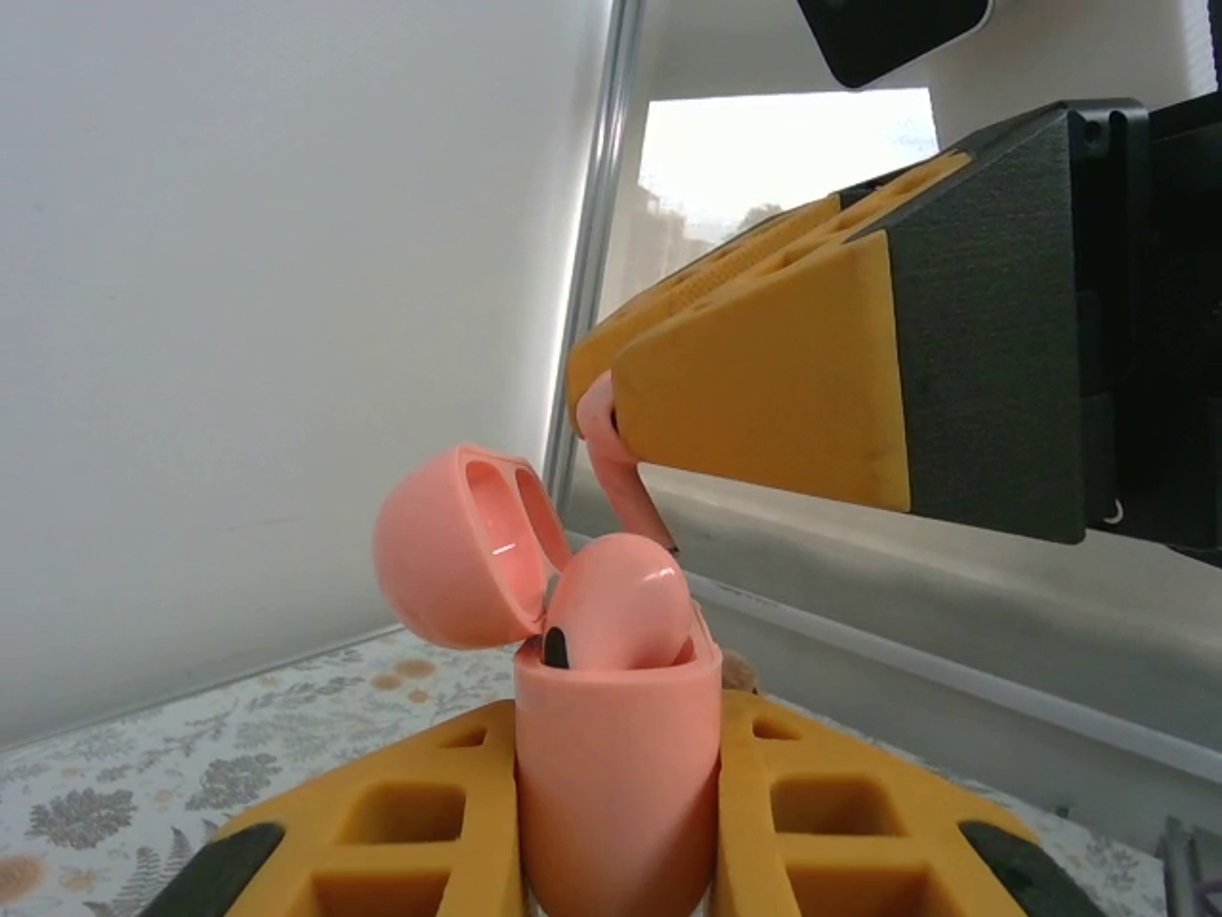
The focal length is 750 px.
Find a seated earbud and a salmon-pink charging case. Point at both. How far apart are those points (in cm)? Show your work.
Seated earbud: pixel (617, 612), depth ≈ 7.4 cm
Salmon-pink charging case: pixel (617, 746), depth ≈ 6.7 cm
Gap in the image plane ≈ 1.1 cm
Depth gap = 7.4 - 6.7 = 0.7 cm
Distance = sqrt(gap in the image plane^2 + depth gap^2) = sqrt(1.1^2 + 0.7^2) = 1.3 cm
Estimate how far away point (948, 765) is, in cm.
82.1
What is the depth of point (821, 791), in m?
0.072
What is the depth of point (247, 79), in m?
0.621
